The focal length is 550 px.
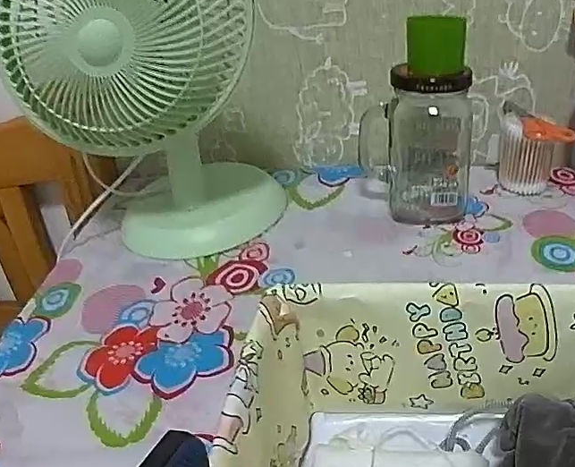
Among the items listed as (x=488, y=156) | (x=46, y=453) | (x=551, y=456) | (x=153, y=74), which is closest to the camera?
(x=551, y=456)

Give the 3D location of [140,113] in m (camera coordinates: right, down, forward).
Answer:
(-0.116, -0.091, 0.407)

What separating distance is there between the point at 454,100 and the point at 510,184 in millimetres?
149

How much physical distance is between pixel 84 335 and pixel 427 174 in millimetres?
323

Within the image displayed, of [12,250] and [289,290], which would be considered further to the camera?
[12,250]

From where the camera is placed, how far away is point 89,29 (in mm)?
358

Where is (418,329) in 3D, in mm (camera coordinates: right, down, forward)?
(65, 48, 266)

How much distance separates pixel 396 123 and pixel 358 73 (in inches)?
5.82

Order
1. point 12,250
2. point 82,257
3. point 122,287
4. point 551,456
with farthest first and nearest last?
1. point 12,250
2. point 82,257
3. point 122,287
4. point 551,456

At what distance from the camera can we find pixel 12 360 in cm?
41.1

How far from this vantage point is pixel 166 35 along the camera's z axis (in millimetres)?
369

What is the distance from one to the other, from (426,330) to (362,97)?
15.37 inches

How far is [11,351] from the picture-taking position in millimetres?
421

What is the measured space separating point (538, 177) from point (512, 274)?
0.161 metres

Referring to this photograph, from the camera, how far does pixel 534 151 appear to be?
50.9 cm

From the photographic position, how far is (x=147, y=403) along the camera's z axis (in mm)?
355

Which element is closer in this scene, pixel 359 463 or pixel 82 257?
pixel 359 463

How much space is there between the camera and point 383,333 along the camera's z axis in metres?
0.272

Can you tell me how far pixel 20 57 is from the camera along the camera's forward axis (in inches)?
15.40

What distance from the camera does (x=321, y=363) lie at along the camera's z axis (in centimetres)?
29.0

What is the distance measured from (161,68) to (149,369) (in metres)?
0.211

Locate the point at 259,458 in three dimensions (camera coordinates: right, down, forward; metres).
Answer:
(-0.015, 0.092, 0.217)

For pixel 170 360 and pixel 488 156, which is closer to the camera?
pixel 170 360
